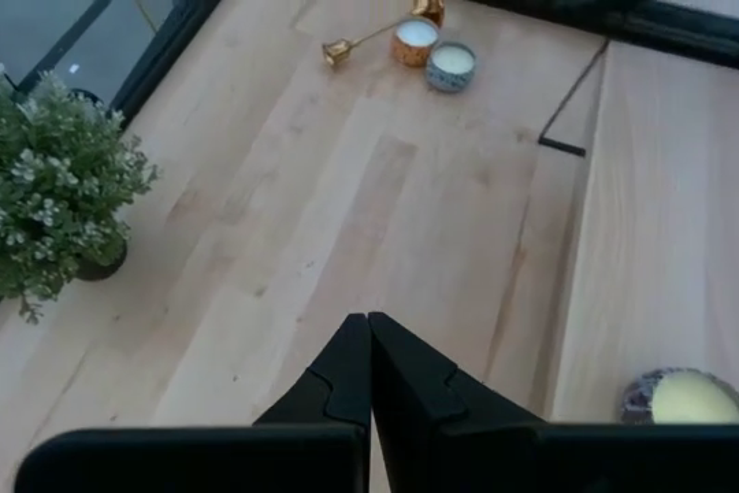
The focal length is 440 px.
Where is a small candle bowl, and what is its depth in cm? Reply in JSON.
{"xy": [449, 70], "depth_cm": 55.7}
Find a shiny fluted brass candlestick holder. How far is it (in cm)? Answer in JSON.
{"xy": [346, 45], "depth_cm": 58.4}
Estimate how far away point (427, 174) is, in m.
0.53
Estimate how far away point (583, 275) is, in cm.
31.9
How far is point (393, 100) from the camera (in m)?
0.57
